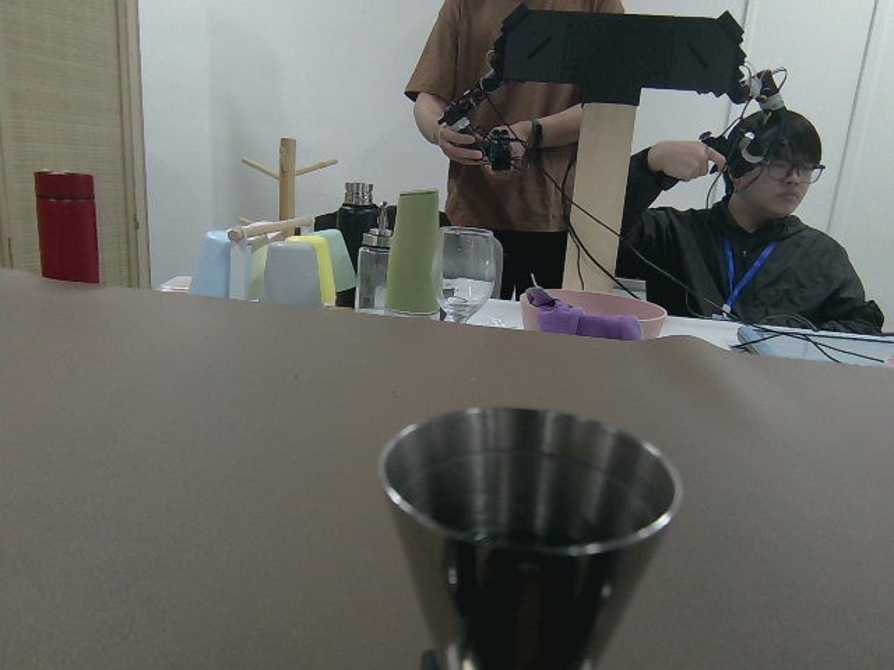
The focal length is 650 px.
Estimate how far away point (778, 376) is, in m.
0.585
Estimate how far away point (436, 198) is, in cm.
79.4
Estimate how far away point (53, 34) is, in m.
1.554
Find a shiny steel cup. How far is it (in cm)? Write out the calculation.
Position in the image: (532, 515)
Edges: (401, 539), (657, 539)
Apparent size = 657 - 401 = 256 px
Real size: about 5.0 cm
Depth = focal length * real size / apparent size = 650 * 5.0 / 256 = 12.7 cm
